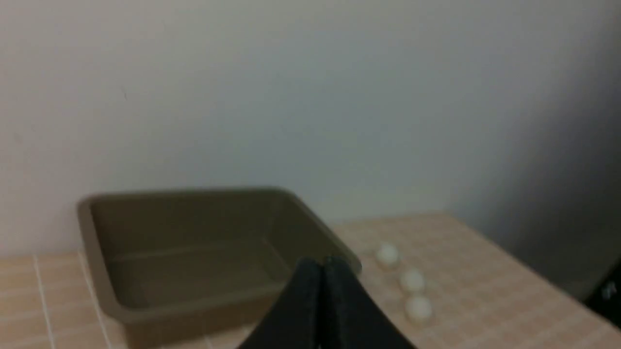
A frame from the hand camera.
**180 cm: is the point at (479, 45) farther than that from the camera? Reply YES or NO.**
NO

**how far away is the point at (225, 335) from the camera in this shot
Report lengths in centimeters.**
49.5 cm

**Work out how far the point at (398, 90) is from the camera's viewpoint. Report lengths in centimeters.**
71.7 cm

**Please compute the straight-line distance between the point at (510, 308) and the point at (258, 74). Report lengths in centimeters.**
51.9 cm

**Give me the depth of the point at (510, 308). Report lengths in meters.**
0.685 m

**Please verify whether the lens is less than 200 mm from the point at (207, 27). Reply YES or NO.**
NO

